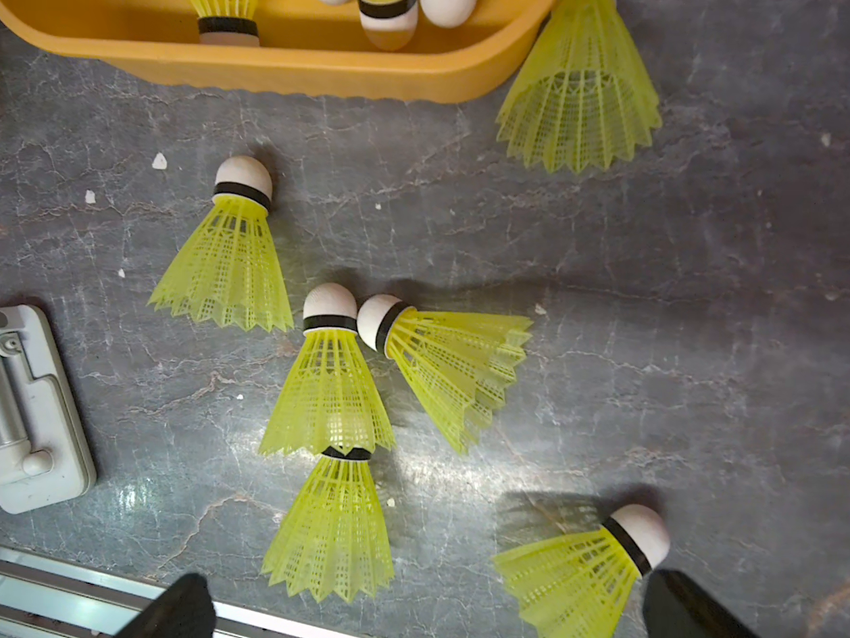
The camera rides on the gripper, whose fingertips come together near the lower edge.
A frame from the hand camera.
Q1. What's the camera's distance to the orange-yellow plastic storage box seen at (90, 6)?
[a] 229 mm
[b] 118 mm
A1. [a] 229 mm

Q2. The neon yellow-green plastic shuttlecock seen at (572, 575), relative to the gripper: left side or right side?
[a] left
[b] right
A2. [b] right

Q3. Do I correct left or right to get aligned with the orange-yellow plastic storage box seen at (90, 6)?
[a] left
[b] right
A3. [a] left

Q4. My hand camera: how far up or down to the orange-yellow plastic storage box seen at (90, 6) from my aim?
[a] down by 127 mm
[b] up by 127 mm
A4. [b] up by 127 mm

